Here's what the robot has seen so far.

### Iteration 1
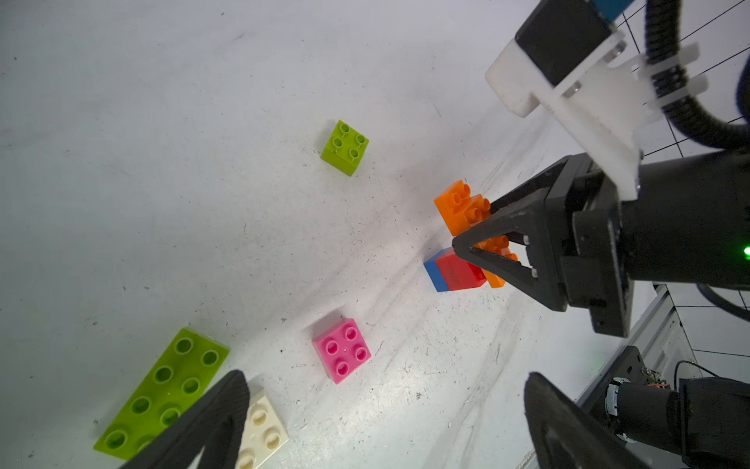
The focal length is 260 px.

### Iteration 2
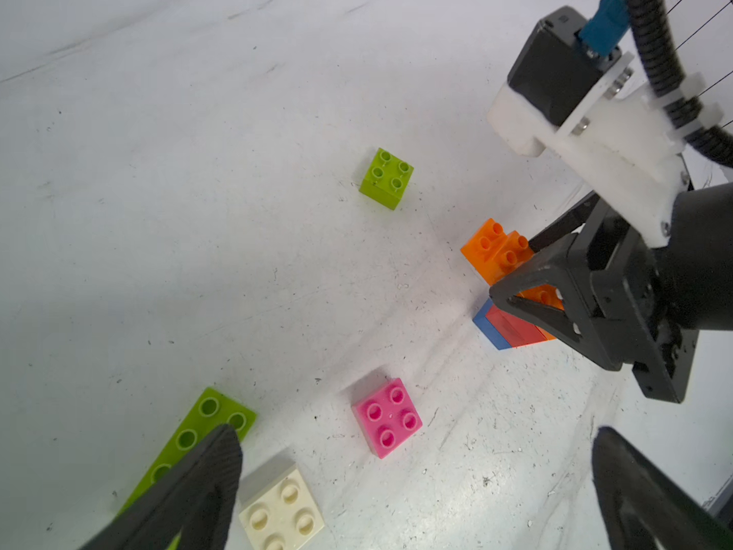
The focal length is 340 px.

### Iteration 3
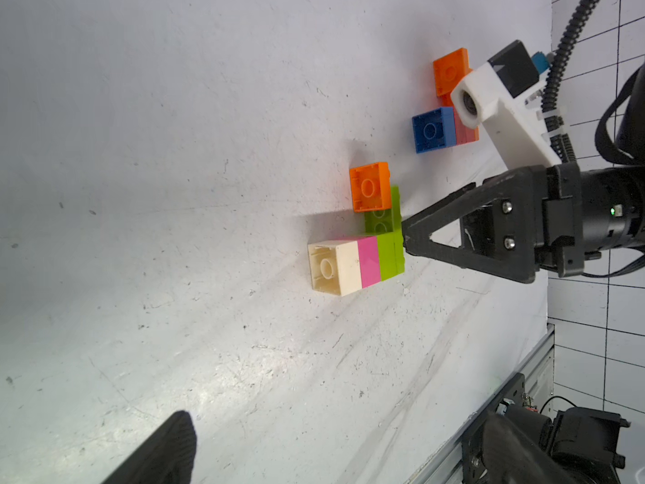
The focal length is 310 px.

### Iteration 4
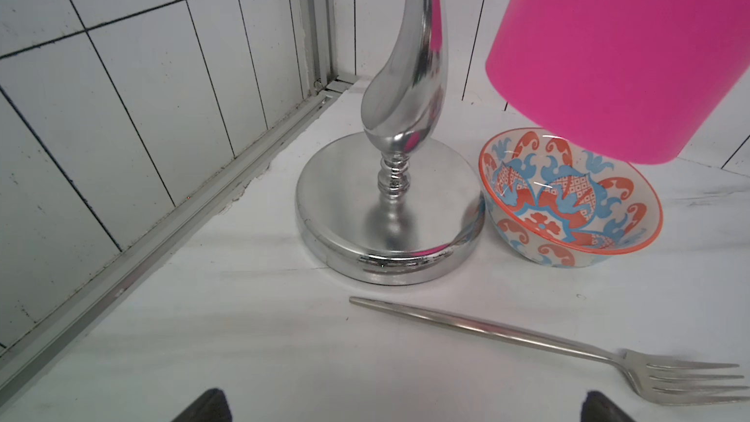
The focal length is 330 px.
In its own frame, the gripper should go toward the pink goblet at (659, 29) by 7.4 cm right and 9.2 cm up.
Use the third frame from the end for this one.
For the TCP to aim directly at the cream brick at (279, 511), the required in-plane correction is 7.0 cm left and 10.0 cm down.
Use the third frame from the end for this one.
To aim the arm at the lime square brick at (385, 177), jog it 2.5 cm left and 1.6 cm up.
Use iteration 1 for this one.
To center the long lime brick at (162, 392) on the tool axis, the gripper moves 12.9 cm left and 5.5 cm down.
